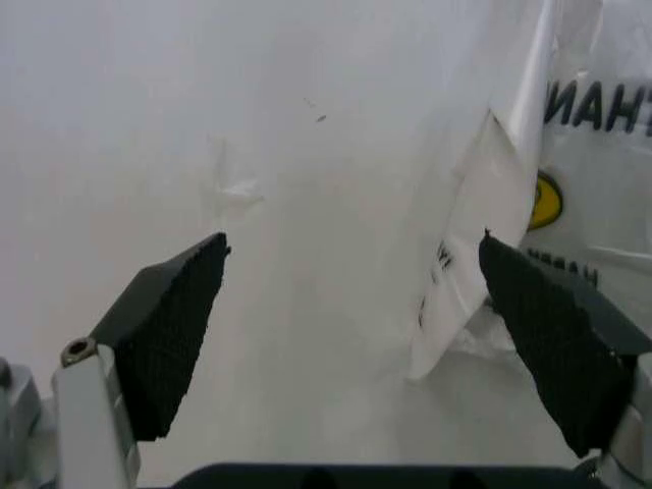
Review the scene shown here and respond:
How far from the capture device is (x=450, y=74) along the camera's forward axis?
38.0 centimetres

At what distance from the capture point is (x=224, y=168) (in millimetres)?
376

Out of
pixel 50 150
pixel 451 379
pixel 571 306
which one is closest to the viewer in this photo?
pixel 571 306

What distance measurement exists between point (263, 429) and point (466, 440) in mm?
292

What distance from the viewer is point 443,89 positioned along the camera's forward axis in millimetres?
382

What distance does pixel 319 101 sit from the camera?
1.221 feet

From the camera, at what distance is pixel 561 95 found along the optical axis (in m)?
0.364

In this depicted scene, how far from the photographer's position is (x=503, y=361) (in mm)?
443

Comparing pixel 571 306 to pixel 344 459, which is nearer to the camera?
pixel 571 306

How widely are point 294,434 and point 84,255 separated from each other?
311 millimetres

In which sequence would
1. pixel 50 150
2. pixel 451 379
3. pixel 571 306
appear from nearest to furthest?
pixel 571 306 → pixel 50 150 → pixel 451 379

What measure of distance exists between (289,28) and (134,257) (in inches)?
10.51

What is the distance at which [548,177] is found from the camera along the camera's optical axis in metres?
0.381

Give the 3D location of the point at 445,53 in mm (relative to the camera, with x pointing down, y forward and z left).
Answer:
(-168, 375, -144)

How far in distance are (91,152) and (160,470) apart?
316 millimetres

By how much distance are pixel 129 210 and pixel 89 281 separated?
84 mm

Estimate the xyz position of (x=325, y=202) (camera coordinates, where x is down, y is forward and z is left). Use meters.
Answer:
(-0.040, 0.393, -0.004)

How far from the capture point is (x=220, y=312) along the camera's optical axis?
15.93 inches

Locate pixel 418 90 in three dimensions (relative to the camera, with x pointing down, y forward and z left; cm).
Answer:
(-13.7, 38.0, -11.3)

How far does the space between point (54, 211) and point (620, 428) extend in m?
0.479

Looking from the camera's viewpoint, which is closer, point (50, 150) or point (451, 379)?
point (50, 150)

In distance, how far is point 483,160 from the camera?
353 mm
